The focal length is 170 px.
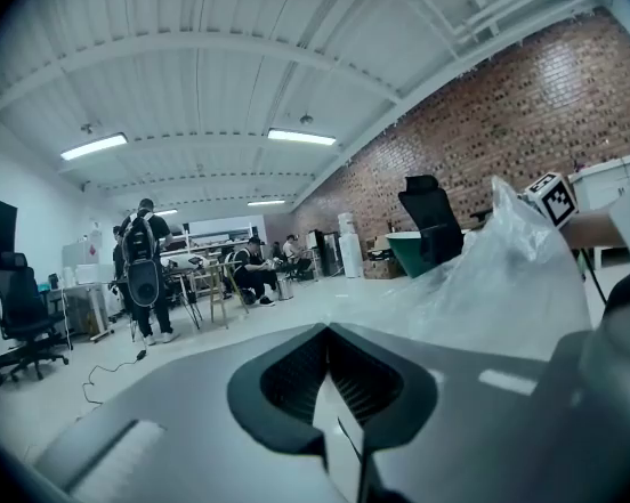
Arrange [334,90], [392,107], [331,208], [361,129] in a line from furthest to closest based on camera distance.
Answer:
1. [331,208]
2. [361,129]
3. [392,107]
4. [334,90]

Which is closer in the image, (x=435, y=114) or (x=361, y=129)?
(x=435, y=114)

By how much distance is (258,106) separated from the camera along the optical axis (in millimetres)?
2047

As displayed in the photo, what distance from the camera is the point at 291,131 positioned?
7.372ft

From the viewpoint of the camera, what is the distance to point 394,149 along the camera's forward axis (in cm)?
233.6

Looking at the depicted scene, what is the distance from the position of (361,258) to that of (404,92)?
9.825 ft

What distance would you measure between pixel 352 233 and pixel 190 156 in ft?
11.624

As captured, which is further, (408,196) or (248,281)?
(248,281)

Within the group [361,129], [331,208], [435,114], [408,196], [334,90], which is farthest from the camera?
[331,208]

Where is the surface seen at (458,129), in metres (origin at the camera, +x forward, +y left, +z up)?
(1.425, -1.747, 1.504)

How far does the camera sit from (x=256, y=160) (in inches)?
136.54

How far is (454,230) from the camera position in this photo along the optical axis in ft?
3.812

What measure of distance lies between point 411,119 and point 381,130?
0.588 m

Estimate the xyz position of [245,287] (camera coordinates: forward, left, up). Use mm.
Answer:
(2649, 1098, -584)

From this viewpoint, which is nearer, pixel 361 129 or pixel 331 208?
pixel 361 129

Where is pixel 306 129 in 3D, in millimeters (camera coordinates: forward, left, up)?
(2777, 189, 2261)

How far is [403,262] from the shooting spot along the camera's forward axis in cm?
196.4

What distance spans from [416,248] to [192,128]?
366.3 cm

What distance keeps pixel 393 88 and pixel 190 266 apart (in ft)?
12.004

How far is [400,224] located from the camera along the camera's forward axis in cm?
254.5

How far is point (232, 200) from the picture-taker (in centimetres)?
499.3

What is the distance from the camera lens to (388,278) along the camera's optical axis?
8.085 ft

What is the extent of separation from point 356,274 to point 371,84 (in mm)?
3089
